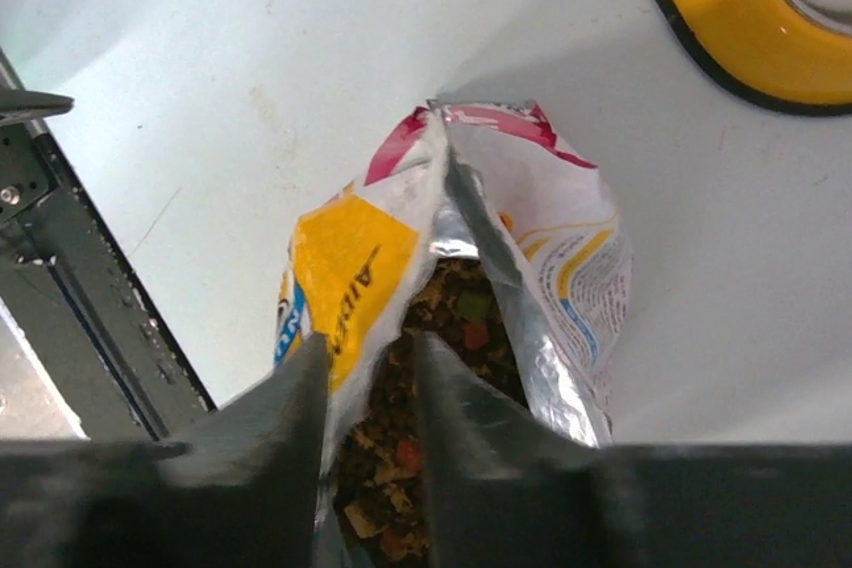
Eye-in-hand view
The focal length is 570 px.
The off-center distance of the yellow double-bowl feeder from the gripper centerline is 9.4 inches to the right.
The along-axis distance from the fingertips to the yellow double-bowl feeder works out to 8.8 inches.
